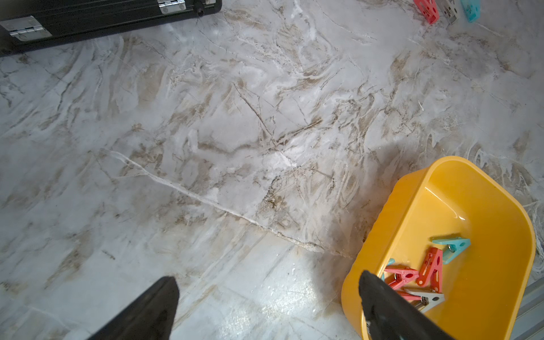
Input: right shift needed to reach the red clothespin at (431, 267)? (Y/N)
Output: Y
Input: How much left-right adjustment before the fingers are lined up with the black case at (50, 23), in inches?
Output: Left 9.6in
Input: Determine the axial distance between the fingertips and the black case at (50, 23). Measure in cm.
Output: 20.1cm
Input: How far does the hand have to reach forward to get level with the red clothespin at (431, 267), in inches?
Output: 4.7in
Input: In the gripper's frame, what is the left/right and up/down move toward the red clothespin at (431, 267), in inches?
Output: Right 8.8in, down 5.4in
